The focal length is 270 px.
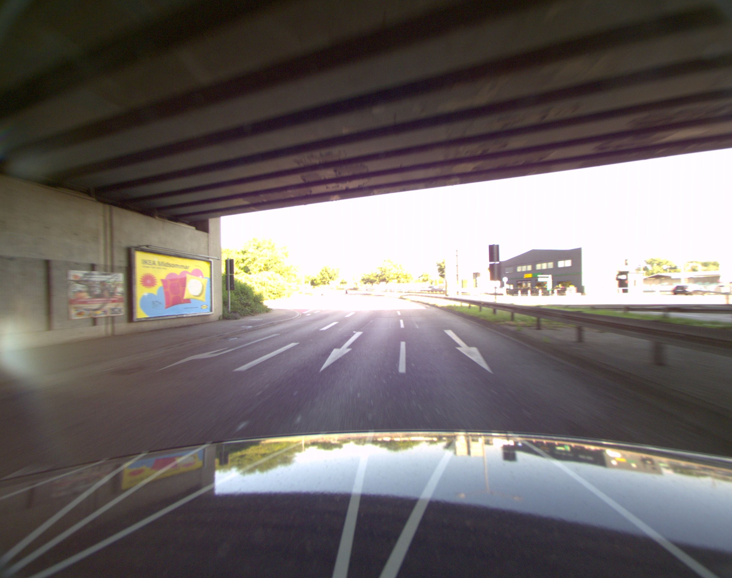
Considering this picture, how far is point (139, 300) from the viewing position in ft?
33.6

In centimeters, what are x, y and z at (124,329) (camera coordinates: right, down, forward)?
(-857, 146, 982)

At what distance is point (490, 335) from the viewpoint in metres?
9.01

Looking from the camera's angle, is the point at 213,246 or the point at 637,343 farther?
the point at 213,246

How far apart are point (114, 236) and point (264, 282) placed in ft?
141

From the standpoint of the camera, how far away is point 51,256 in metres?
7.98

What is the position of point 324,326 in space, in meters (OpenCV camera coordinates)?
(-2.03, 1.87, 13.42)

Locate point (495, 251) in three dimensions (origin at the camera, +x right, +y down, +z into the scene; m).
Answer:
(6.34, -1.82, 13.10)

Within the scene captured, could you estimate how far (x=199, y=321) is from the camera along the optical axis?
13.0 m

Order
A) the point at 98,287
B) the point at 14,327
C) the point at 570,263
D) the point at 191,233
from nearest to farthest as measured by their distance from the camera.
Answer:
the point at 14,327
the point at 98,287
the point at 191,233
the point at 570,263

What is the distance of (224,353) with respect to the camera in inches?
318

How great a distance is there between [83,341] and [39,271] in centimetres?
230

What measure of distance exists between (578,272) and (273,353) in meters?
48.6

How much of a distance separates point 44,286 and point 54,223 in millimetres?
1842

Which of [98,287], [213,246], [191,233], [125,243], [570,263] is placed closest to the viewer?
[98,287]

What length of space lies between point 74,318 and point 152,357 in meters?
3.55

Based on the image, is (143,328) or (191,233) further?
(191,233)

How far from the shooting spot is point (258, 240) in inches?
2450

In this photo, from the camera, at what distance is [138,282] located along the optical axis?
10234 millimetres

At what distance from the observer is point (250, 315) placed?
16.7 meters

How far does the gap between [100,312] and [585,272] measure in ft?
171

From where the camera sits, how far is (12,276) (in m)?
7.20
